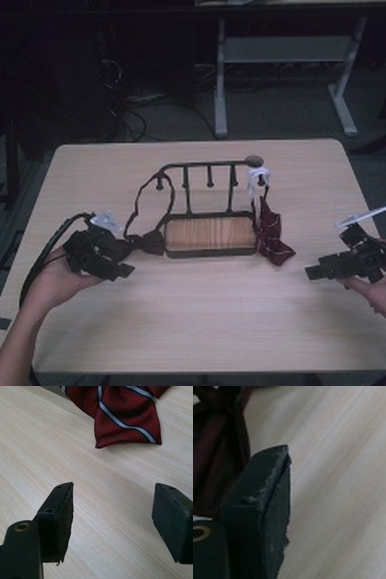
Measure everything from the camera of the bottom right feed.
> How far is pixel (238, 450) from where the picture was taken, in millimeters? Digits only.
169
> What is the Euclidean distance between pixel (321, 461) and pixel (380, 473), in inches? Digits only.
1.2
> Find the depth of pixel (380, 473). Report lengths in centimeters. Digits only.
16.8
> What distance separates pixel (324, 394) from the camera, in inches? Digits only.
6.9
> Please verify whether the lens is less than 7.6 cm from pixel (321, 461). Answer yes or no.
No.
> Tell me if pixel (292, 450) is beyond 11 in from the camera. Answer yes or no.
No.
